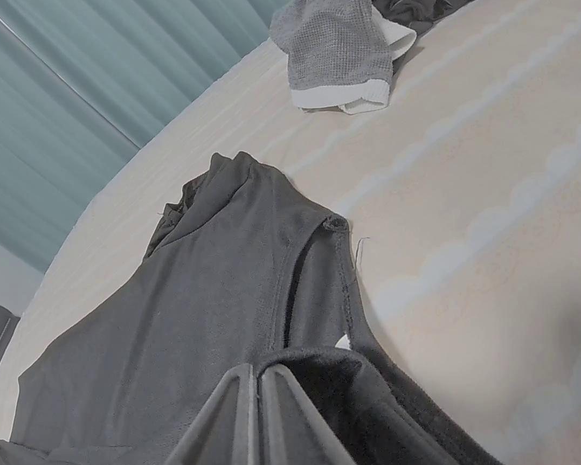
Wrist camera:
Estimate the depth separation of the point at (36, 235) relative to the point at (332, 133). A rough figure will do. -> Roughly 1.38m.
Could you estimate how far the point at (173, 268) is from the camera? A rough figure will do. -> Roughly 0.26m.
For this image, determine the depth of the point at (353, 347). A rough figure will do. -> Roughly 0.12m.
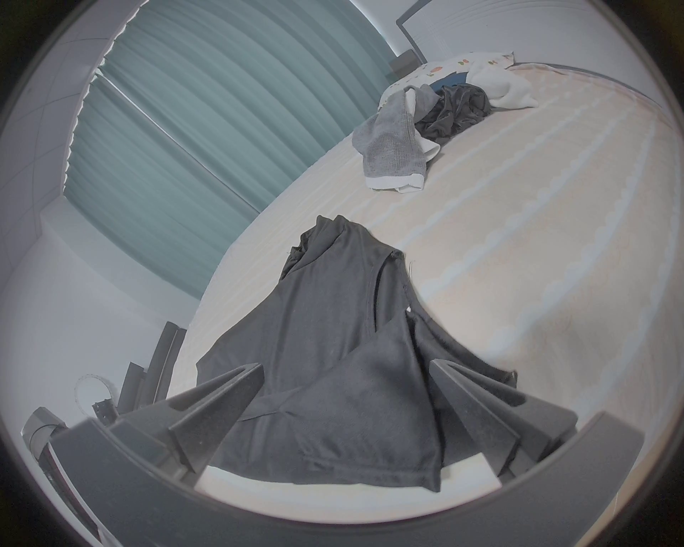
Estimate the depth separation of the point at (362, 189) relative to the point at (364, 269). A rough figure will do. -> Roughly 0.16m.
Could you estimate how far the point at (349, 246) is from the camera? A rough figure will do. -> Roughly 0.28m.
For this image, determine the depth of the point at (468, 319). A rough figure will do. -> Roughly 0.13m.
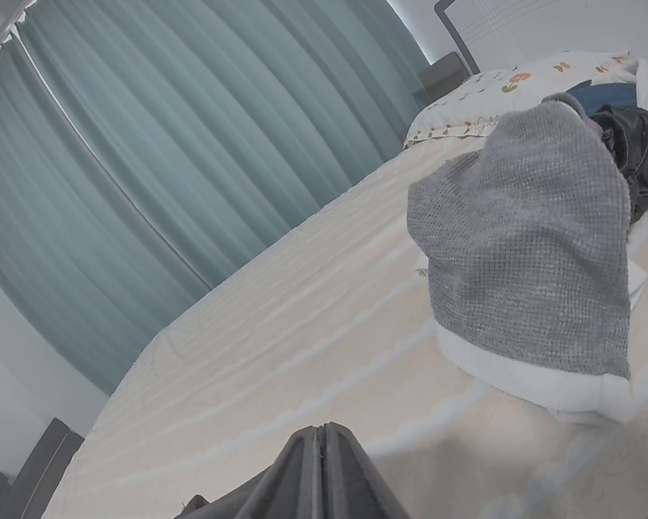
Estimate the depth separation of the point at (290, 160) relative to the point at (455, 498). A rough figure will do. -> Roughly 1.13m.
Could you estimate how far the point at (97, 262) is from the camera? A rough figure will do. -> Roughly 1.29m.
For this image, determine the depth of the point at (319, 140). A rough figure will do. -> Roughly 1.21m.
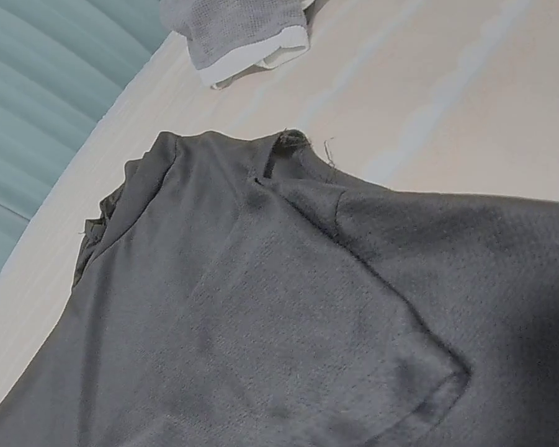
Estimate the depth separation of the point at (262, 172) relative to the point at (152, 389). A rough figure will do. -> Roughly 0.05m.
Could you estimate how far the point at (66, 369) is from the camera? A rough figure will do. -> Roughly 0.20m.
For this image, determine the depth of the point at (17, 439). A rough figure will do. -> Roughly 0.18m.
